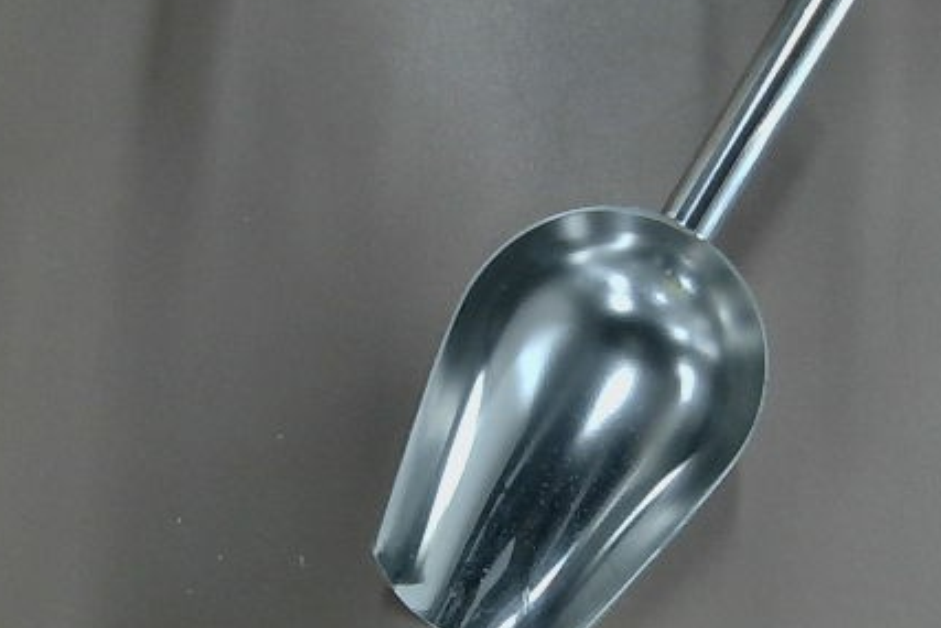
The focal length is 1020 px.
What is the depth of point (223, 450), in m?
0.343
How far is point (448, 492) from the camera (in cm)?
31.8
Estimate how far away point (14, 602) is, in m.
0.338
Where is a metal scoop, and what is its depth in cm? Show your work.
Pixel: (593, 393)
Edges: (523, 234), (765, 355)
Apparent size = √((765 − 523)² + (355 − 234)²) = 271 px
Physical size ≈ 8.1 cm
Depth = focal length × physical size ÷ apparent size = 1020 × 8.1 ÷ 271 = 30.5 cm
